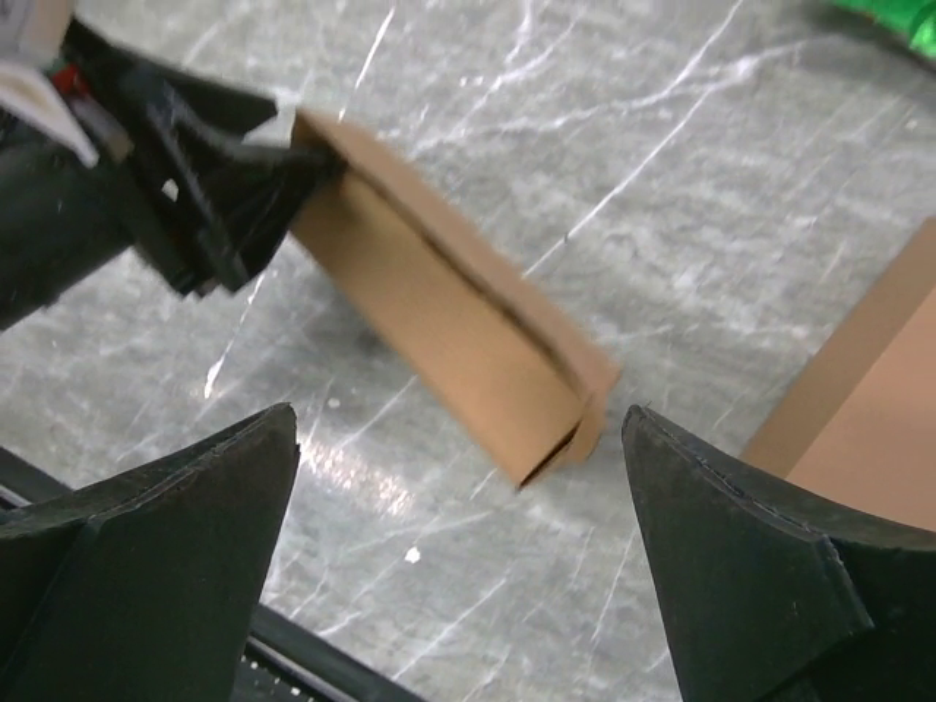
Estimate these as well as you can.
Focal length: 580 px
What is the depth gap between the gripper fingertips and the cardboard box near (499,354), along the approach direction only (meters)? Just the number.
0.081
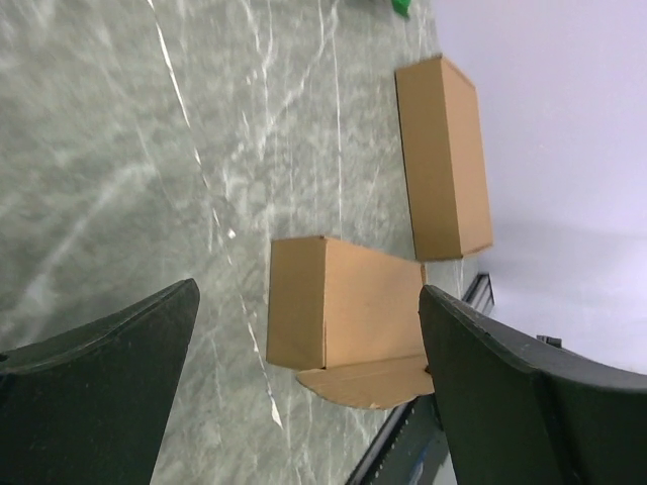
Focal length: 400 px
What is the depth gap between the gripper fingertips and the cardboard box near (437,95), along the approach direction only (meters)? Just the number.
0.385
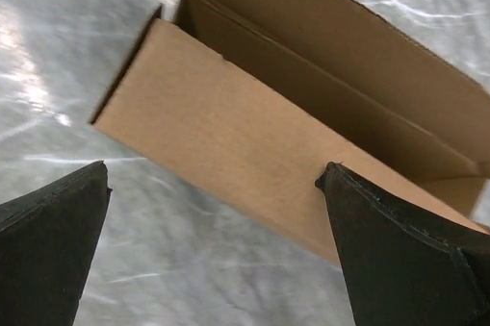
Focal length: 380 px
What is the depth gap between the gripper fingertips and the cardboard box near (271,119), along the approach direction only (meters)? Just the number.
0.014
